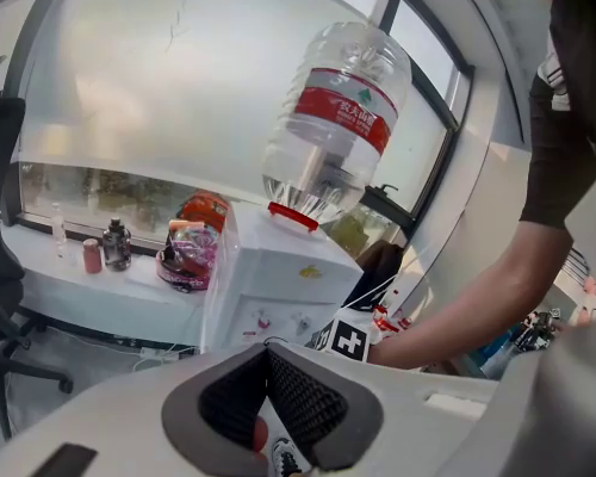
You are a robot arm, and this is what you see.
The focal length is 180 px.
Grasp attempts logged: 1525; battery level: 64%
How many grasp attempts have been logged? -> 1525 attempts
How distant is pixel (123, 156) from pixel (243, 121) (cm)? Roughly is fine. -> They're about 57 centimeters apart.
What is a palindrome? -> A palindrome is a word or phrase that reads the same forwards and backwards.
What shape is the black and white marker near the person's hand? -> Square
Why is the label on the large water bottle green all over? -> It isn't; it's mainly red and white
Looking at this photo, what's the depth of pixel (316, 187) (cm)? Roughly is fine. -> 33 centimeters.
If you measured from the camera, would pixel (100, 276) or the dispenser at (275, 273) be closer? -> It looks like the dispenser at (275, 273) is nearer.
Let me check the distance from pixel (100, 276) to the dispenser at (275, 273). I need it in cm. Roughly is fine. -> 77 centimeters or so.
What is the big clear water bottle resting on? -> A white water dispenser
